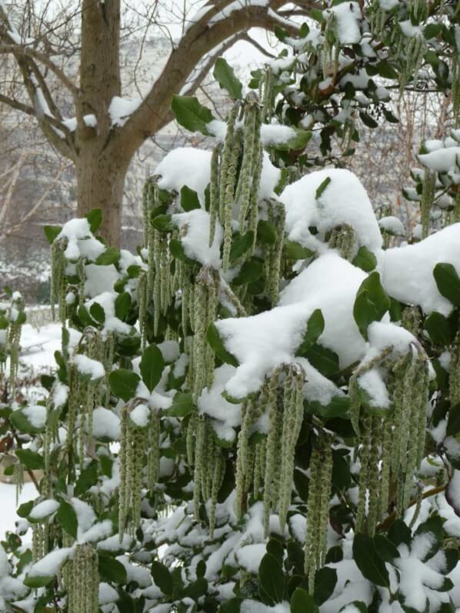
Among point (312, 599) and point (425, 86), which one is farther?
point (425, 86)

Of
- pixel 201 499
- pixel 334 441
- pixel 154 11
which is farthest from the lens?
pixel 154 11

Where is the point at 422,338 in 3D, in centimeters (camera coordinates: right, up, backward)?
(35, -6, -112)

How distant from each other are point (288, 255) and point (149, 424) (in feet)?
1.41

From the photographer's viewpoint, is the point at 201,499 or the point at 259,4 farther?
the point at 259,4

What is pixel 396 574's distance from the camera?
112cm

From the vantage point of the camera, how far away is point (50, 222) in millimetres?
11258

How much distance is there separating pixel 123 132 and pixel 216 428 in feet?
12.6

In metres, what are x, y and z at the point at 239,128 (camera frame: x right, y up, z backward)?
(0.01, 0.27, -0.93)

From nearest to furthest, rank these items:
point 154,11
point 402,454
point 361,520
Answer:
point 402,454, point 361,520, point 154,11

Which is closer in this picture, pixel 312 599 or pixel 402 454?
pixel 402 454

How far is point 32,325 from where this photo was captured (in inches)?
631

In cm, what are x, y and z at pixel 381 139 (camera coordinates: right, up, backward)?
(270, 297, -1091)

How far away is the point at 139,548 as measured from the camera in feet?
6.39

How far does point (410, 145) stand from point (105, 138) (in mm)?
4615

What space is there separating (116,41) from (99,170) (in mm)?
1014

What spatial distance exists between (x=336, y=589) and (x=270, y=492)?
0.54 meters

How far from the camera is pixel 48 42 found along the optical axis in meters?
4.23

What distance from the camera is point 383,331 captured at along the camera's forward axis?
2.79 ft

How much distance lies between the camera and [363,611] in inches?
40.9

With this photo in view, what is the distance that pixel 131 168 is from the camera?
11.7 m

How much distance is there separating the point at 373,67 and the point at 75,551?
186cm

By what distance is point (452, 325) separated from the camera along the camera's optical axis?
1.02 metres
